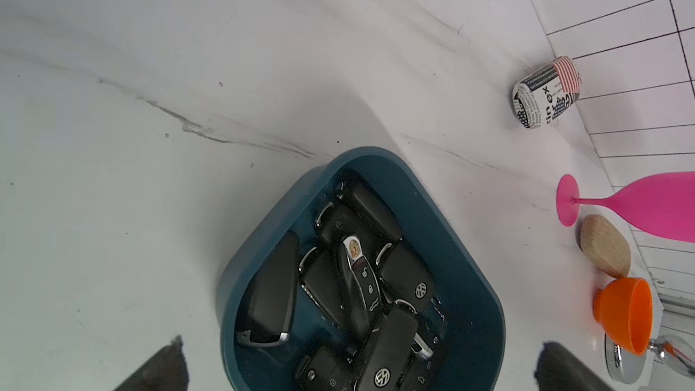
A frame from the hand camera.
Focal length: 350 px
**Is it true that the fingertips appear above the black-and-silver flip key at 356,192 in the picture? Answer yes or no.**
No.

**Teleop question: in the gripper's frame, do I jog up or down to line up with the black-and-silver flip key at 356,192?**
Down.

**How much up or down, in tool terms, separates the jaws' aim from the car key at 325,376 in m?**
Down: 0.163 metres.

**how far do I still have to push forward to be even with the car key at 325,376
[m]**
0.102 metres.

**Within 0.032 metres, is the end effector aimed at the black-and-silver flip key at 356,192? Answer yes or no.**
No.

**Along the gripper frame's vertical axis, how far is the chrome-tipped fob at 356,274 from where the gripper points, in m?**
Down: 0.098 metres.

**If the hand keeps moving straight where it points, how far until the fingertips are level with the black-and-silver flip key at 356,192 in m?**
0.167 metres.

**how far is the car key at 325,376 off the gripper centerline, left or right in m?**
Left: 0.022 metres.

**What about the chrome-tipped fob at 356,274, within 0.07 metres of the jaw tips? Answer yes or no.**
No.

